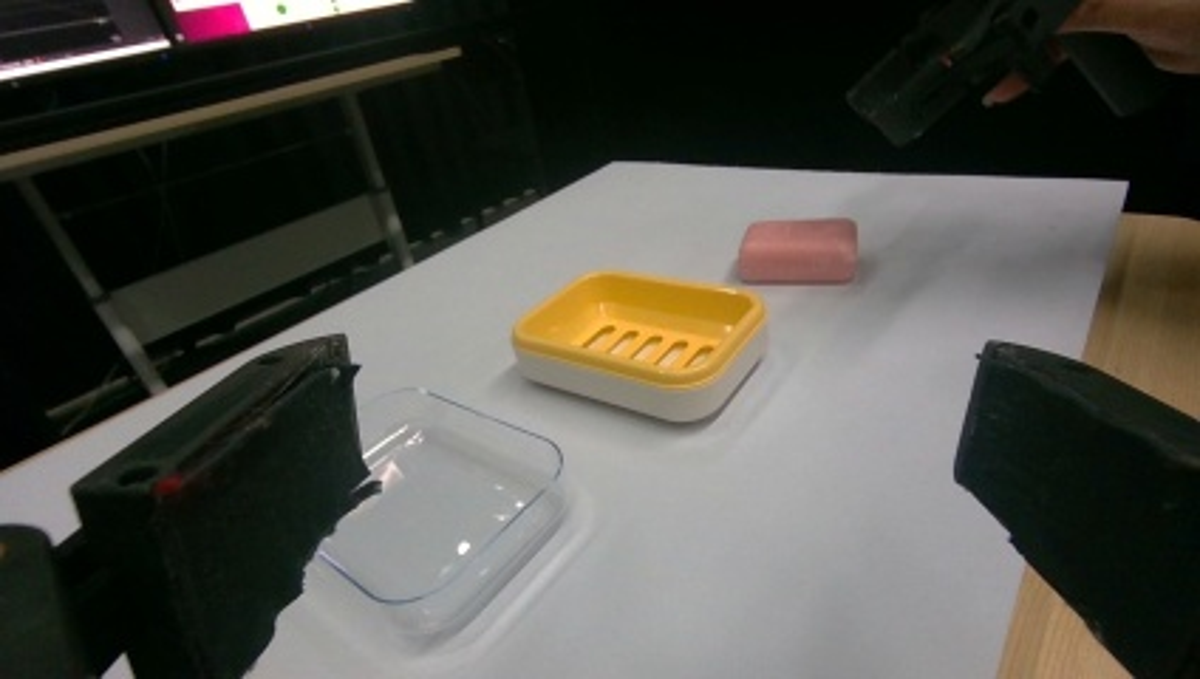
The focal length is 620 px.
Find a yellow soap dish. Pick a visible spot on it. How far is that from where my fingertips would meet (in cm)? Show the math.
Where the fingertips would meet: pixel (652, 380), depth: about 11.4 cm
Yellow soap dish: pixel (646, 343), depth: about 37.2 cm
Forward = object depth - fingertip depth = 37.2 - 11.4 = 25.8 cm
Right of the fingertips: about 1.8 cm
Down from the fingertips: about -0.5 cm
Distance = sqrt(forward^2 + right^2 + down^2) = sqrt(25.8^2 + 1.8^2 + (-0.5)^2) = 25.9 cm
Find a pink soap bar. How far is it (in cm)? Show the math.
Position in the image: (796, 250)
Edges: (740, 250), (856, 250)
Size in pixels = 856 - 740 = 116 px
Physical size: about 7.4 cm
Depth = focal length * physical size / size in pixels = 620 * 7.4 / 116 = 39.6 cm
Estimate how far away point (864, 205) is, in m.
0.522
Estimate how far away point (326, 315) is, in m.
0.511
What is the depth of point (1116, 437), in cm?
6.6
